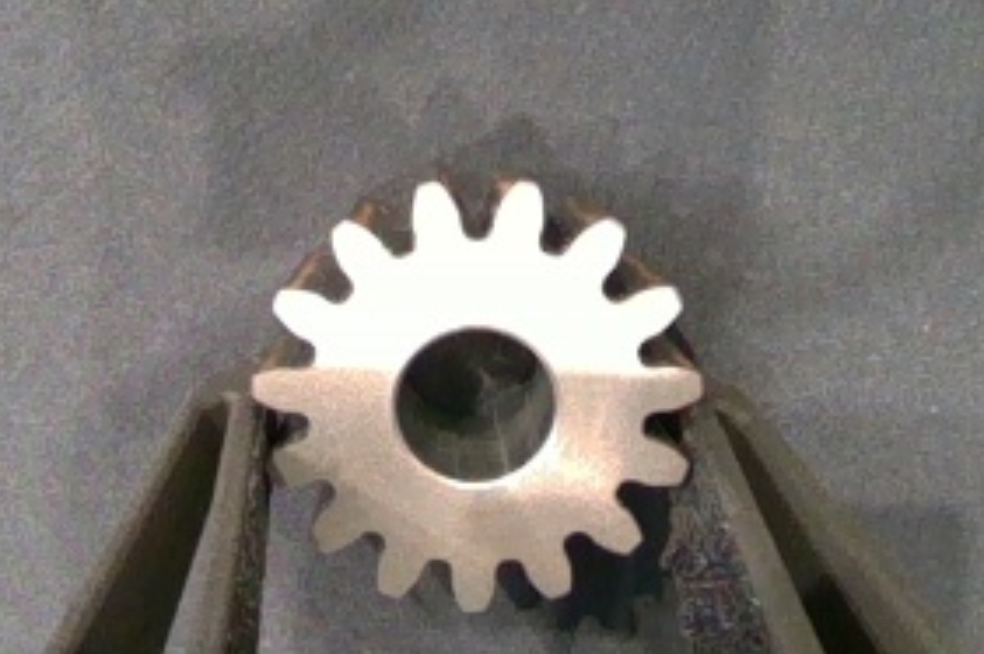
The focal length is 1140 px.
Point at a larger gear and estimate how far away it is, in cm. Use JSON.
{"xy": [474, 396], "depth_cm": 12.4}
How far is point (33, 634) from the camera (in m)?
0.142
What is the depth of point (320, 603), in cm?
13.9
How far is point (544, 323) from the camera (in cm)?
10.7
